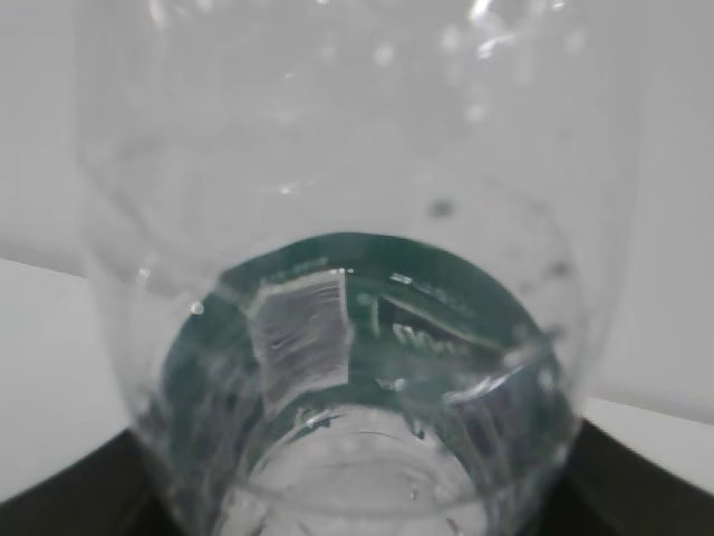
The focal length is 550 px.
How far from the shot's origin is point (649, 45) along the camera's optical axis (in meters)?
0.302

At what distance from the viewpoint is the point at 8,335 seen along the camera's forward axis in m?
0.361

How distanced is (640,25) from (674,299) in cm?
17.6

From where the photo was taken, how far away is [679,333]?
1.224 ft

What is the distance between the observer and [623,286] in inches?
14.47

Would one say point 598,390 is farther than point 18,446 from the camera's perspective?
Yes

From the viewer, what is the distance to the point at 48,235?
0.441 m

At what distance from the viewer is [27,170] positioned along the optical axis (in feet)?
1.368

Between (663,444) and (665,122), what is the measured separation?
0.195m

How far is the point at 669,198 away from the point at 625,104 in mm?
65

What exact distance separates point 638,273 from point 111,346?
0.352 meters

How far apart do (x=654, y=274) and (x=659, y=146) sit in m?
0.086

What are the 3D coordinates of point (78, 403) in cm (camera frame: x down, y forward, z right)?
(8.9, 31.7, -16.1)

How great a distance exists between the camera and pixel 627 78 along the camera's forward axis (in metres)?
0.315

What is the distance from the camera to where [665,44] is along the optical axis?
298 millimetres

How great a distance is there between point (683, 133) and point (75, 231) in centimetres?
43.0

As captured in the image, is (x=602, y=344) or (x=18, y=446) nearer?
(x=18, y=446)

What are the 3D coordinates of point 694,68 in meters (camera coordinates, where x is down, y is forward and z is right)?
(-0.097, 0.300, 0.182)

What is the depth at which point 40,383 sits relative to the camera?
32.6 centimetres

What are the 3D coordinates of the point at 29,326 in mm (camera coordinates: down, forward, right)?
(53, 371, -222)
